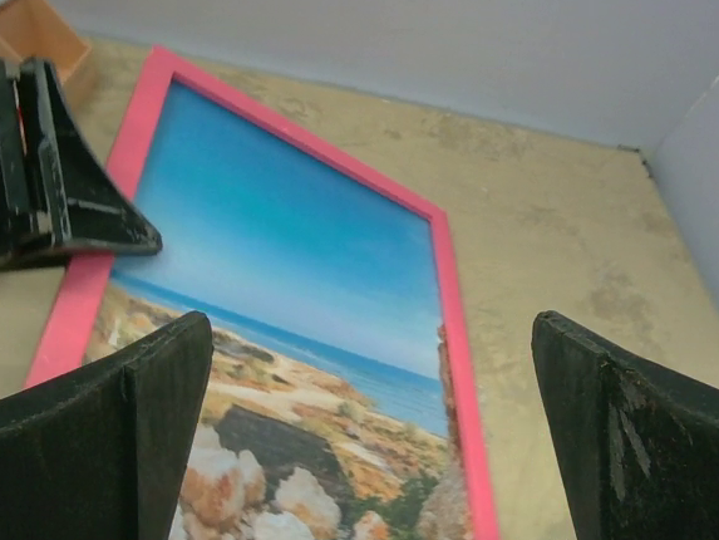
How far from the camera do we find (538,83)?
29.50 inches

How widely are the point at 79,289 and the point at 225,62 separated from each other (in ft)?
1.579

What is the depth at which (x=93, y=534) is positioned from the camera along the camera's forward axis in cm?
8.9

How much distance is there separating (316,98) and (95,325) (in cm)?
47.2

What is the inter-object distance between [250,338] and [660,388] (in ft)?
1.022

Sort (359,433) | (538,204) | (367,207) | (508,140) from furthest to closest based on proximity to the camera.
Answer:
(508,140) → (538,204) → (367,207) → (359,433)

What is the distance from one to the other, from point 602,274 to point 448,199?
0.205m

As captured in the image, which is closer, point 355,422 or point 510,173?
point 355,422

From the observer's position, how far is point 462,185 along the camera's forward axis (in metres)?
0.669

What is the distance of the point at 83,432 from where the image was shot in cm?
8.6

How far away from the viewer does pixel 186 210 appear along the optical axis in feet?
1.280

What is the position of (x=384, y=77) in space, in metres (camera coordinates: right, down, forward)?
(0.034, -0.263, 0.740)

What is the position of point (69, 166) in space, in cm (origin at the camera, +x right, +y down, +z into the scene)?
(-15.6, -5.6, 29.7)

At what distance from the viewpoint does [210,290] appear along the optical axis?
0.372m

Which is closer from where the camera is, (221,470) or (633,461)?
(633,461)

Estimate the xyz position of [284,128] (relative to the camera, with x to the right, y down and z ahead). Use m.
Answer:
(-0.068, -0.129, 0.498)

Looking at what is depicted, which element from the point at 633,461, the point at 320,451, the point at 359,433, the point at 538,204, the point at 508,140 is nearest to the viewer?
the point at 633,461

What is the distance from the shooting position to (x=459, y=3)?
658mm

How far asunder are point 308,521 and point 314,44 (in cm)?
57.8

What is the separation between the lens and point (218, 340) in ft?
1.171

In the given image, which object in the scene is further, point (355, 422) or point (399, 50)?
point (399, 50)

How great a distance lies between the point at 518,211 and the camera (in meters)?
0.667

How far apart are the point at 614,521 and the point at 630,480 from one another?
0.50 inches
